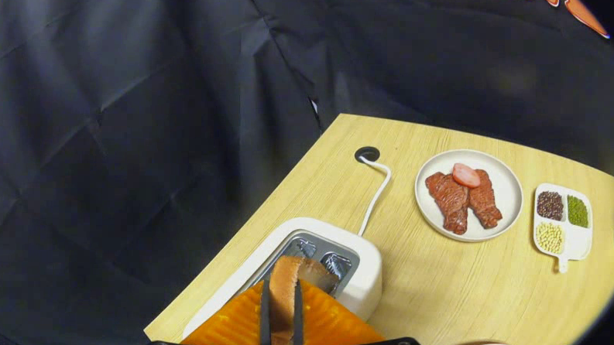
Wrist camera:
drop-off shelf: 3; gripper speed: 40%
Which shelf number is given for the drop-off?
3

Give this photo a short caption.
Gripper holding bread over a toaster

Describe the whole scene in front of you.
Your orange gripper is holding what looks like a piece of bread over a white toaster on a light wooden table. Further along the table are a round white plate with reddish-brown meat-like pieces and a white divided dish with small beans or grains. Dark fabric covers the area behind the table.

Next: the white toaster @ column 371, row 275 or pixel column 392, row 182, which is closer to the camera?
the white toaster @ column 371, row 275

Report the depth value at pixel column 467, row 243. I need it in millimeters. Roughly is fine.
332 millimeters

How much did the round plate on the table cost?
I can't tell from the photo.

